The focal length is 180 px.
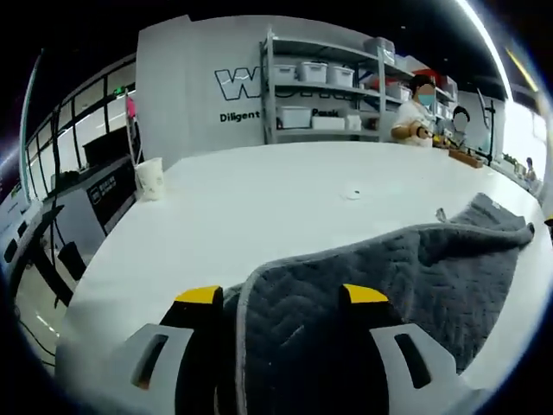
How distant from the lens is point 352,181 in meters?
0.386

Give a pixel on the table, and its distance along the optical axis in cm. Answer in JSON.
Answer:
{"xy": [258, 199], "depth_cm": 32.3}

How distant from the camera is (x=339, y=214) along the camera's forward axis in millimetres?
266

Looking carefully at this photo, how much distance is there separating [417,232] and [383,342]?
13.9 centimetres

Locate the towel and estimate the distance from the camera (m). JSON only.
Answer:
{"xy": [380, 284], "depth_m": 0.125}

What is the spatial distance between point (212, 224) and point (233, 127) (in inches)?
90.58

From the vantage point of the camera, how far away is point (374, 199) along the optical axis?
0.997 feet

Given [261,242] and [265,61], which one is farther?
[265,61]

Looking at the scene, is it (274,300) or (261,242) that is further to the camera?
(261,242)

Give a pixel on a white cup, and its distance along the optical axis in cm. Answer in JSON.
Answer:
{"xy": [149, 178], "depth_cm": 32.2}

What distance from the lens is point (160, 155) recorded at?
1932 millimetres

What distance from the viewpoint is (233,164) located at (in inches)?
21.76

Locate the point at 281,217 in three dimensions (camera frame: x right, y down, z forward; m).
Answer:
(0.002, 0.014, 0.268)

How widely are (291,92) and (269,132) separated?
0.711m

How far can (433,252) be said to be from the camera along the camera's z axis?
13.7 cm

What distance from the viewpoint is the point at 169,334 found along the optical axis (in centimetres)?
5.5

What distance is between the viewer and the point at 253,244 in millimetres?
217

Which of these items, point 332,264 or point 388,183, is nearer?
point 332,264

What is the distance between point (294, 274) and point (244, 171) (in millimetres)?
380

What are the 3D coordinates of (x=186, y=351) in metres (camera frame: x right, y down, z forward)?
(-0.038, 0.059, 0.050)
